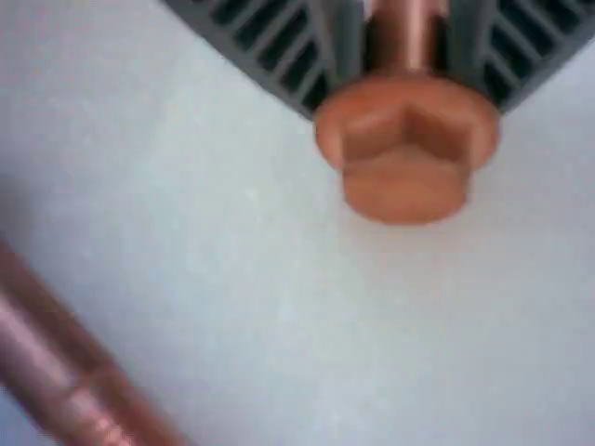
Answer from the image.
From this vantage point, how far off is pixel (x=185, y=121)? No need to be exact.
Roughly 12 cm
Find the distance between pixel (x=138, y=86) and the camera. No need to be exact.
Roughly 11 cm
Quick sanity check: pixel (x=225, y=114) more than 6 cm out from the camera?
Yep
Tell me the distance from the camera to pixel (x=197, y=65). No need to be exact.
Roughly 11 cm
For this image, determine the depth of pixel (x=133, y=110). No need to be exact.
Roughly 11 cm
Estimate the distance between the camera and pixel (x=144, y=94). No need to be exact.
Roughly 11 cm
What depth does the camera see pixel (x=282, y=163) at? No need to be exact.
Roughly 12 cm
